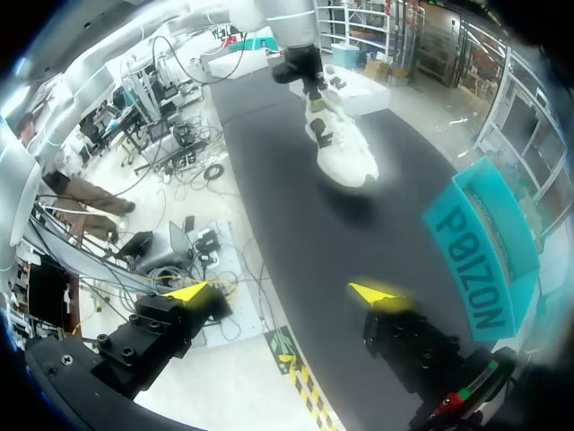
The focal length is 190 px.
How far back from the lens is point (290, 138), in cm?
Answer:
58.4 cm
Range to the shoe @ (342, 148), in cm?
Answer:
35.8 cm
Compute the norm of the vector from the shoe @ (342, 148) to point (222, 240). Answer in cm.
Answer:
100.2 cm
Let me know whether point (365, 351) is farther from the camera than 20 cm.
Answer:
Yep
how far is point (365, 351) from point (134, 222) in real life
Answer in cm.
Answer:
208.8 cm
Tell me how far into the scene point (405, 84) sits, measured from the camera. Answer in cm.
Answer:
233.0 cm
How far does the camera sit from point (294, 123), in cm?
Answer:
62.7 cm
